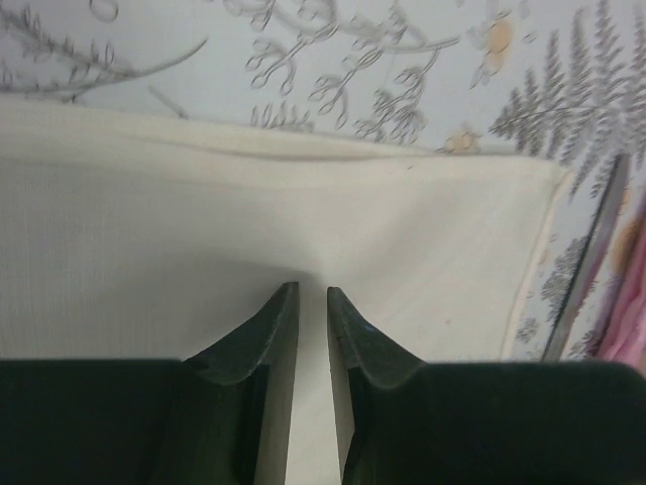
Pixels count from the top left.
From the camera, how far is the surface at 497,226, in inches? 8 in
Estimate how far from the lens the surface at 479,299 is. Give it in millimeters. 206 mm
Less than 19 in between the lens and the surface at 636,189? yes
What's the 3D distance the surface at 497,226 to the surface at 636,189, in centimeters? 13 cm
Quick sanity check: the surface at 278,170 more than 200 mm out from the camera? no
